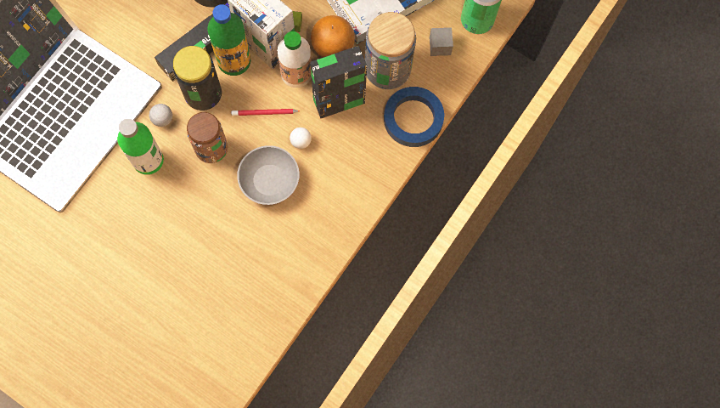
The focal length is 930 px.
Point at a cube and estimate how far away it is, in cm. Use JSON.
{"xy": [441, 42], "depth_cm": 176.0}
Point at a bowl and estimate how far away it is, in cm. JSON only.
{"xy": [267, 175], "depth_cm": 171.7}
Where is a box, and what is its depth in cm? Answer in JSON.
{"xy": [264, 25], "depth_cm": 164.1}
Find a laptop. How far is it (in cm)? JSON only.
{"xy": [60, 100], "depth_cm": 174.2}
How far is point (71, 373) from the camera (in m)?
1.614
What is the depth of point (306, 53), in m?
1.671
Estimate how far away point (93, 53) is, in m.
1.769
